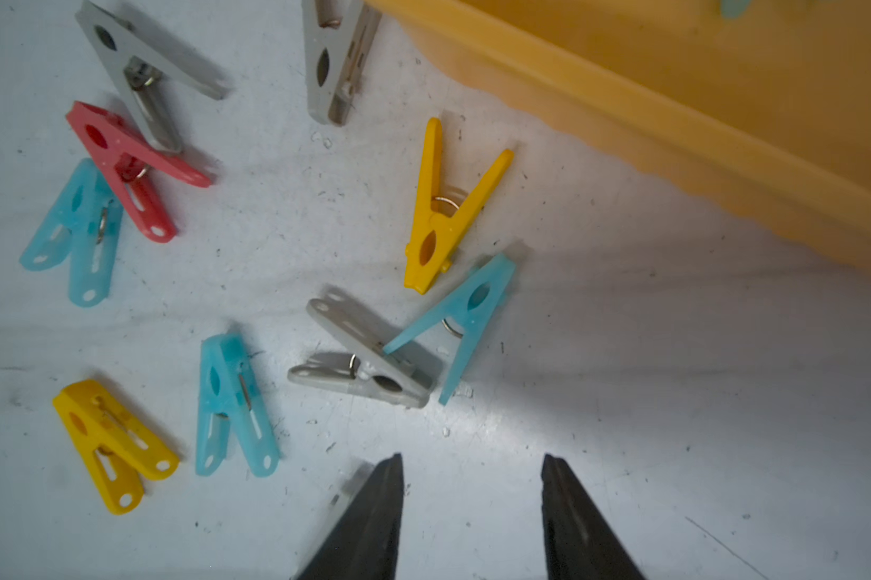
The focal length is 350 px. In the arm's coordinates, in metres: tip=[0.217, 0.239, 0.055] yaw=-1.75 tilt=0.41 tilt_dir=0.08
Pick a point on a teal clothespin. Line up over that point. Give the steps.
Teal clothespin: pixel (472, 301)
Where the gripper would land: (489, 407)
Gap right in the picture ≈ -0.006 m
Gap up in the picture ≈ 0.040 m
Picture right, in the arm's axes = (cos(yaw), sin(yaw)) = (cos(-1.75), sin(-1.75)) = (-0.178, -0.984)
Picture up, in the arm's axes = (-sin(yaw), cos(yaw)) = (0.984, -0.178)
Move = gap right * picture right + gap up * picture up = -0.006 * (-0.178, -0.984) + 0.040 * (0.984, -0.178) = (0.040, -0.001) m
New position = tip + move = (0.217, 0.239) + (0.040, -0.001) = (0.257, 0.238) m
Distance to move = sqrt(0.040^2 + (-0.001)^2) = 0.040 m
Lined up already (within 0.02 m)? 0.040 >= 0.02, so no
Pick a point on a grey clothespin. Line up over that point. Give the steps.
Grey clothespin: pixel (339, 40)
Where the gripper would land: (489, 407)
Gap right in the picture ≈ -0.051 m
Gap up in the picture ≈ 0.123 m
Picture right, in the arm's axes = (cos(yaw), sin(yaw)) = (cos(-1.75), sin(-1.75)) = (-0.178, -0.984)
Picture up, in the arm's axes = (-sin(yaw), cos(yaw)) = (0.984, -0.178)
Move = gap right * picture right + gap up * picture up = -0.051 * (-0.178, -0.984) + 0.123 * (0.984, -0.178) = (0.130, 0.028) m
New position = tip + move = (0.217, 0.239) + (0.130, 0.028) = (0.347, 0.267) m
Distance to move = sqrt(0.130^2 + 0.028^2) = 0.133 m
Lined up already (within 0.02 m)? 0.133 >= 0.02, so no
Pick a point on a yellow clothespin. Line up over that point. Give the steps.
Yellow clothespin: pixel (438, 231)
Where the gripper would land: (489, 407)
Gap right in the picture ≈ -0.017 m
Gap up in the picture ≈ 0.063 m
Picture right, in the arm's axes = (cos(yaw), sin(yaw)) = (cos(-1.75), sin(-1.75)) = (-0.178, -0.984)
Picture up, in the arm's axes = (-sin(yaw), cos(yaw)) = (0.984, -0.178)
Move = gap right * picture right + gap up * picture up = -0.017 * (-0.178, -0.984) + 0.063 * (0.984, -0.178) = (0.065, 0.006) m
New position = tip + move = (0.217, 0.239) + (0.065, 0.006) = (0.282, 0.245) m
Distance to move = sqrt(0.065^2 + 0.006^2) = 0.065 m
Lined up already (within 0.02 m)? 0.065 >= 0.02, so no
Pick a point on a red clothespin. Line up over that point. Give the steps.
Red clothespin: pixel (121, 154)
Where the gripper would land: (489, 407)
Gap right in the picture ≈ -0.140 m
Gap up in the picture ≈ 0.090 m
Picture right, in the arm's axes = (cos(yaw), sin(yaw)) = (cos(-1.75), sin(-1.75)) = (-0.178, -0.984)
Picture up, in the arm's axes = (-sin(yaw), cos(yaw)) = (0.984, -0.178)
Move = gap right * picture right + gap up * picture up = -0.140 * (-0.178, -0.984) + 0.090 * (0.984, -0.178) = (0.113, 0.122) m
New position = tip + move = (0.217, 0.239) + (0.113, 0.122) = (0.330, 0.361) m
Distance to move = sqrt(0.113^2 + 0.122^2) = 0.166 m
Lined up already (within 0.02 m)? 0.166 >= 0.02, so no
